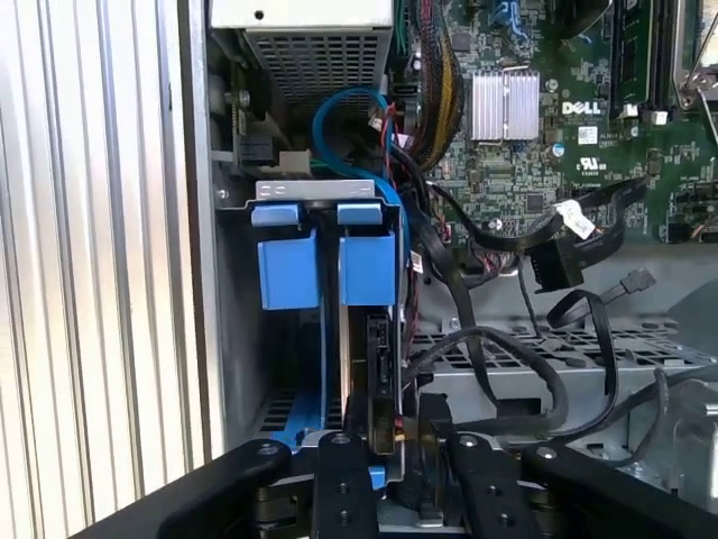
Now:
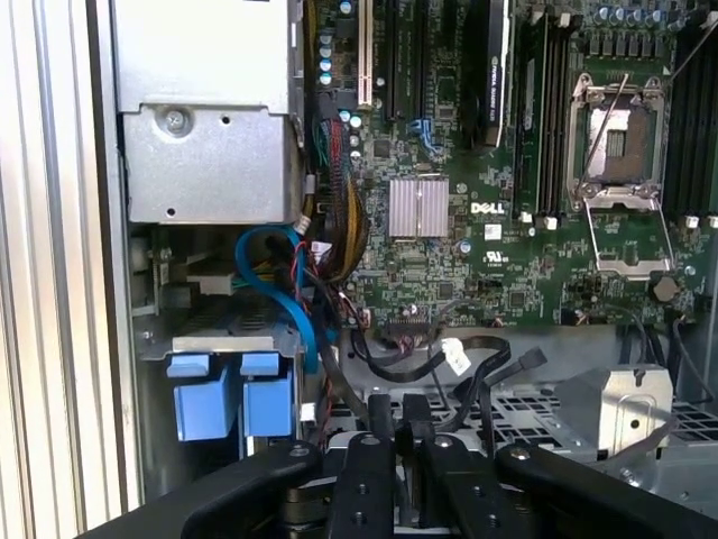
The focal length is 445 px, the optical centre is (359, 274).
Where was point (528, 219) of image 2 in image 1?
[634, 112]
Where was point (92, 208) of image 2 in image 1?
[149, 125]
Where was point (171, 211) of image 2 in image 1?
[258, 14]
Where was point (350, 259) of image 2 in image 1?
[441, 139]
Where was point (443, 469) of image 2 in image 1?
on the gripper
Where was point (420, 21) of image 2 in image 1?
out of view
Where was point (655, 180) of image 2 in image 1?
out of view
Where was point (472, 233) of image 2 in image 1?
[564, 137]
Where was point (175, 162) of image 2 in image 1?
out of view
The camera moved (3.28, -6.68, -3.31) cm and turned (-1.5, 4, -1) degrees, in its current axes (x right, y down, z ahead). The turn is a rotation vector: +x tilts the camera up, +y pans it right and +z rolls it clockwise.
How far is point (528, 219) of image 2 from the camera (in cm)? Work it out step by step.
In image 1: (634, 112)
Lens distortion: small
Corrected for the turn = (634, 112) rotated by (1.5, -4, 1) degrees = (598, 110)
Disparity in y = 110 − 219 = -109 px
Pixels from centre = 110 − 274 = -164 px
Depth = (focal length × move down − pixels from centre × move ahead) / disparity = (445 × (-6.68) − (-164) × (-3.31)) / (-109) = (-2972.6 − 542.84) / (-109) = -3515.44 / (-109) = 32.3 cm
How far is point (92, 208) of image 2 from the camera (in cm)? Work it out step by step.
In image 1: (149, 125)
Lens distortion: small
Corrected for the turn = (149, 125) rotated by (1.5, -4, 1) degrees = (110, 102)
Disparity in y = 102 − 208 = -106 px
Pixels from centre = 102 − 274 = -172 px
Depth = (focal length × move down − pixels from centre × move ahead) / disparity = (445 × (-6.68) − (-172) × (-3.31)) / (-106) = (-2972.6 − 569.32) / (-106) = -3541.92 / (-106) = 33.4 cm
